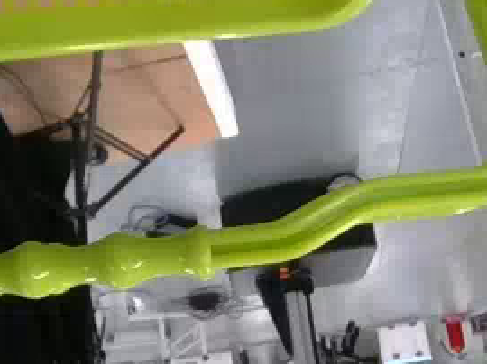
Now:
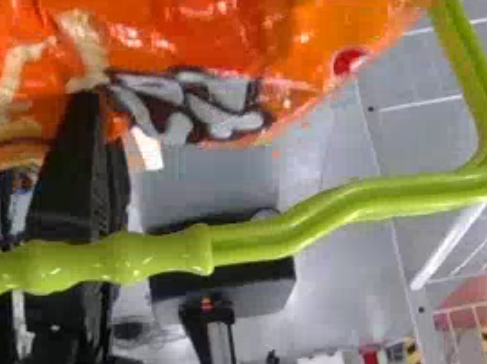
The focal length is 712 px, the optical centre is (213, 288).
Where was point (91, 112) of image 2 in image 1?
moved
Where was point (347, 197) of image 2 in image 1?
moved
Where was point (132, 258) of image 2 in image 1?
moved
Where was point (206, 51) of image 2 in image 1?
moved
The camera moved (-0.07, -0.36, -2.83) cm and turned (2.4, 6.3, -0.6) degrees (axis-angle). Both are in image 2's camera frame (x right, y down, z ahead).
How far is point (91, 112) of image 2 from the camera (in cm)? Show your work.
Same point in image 1: it moved, so can't triangulate
Depth by eye ≈ 21.8 cm
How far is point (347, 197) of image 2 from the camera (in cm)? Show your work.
Same point in image 1: it moved, so can't triangulate
Depth by eye ≈ 17.6 cm
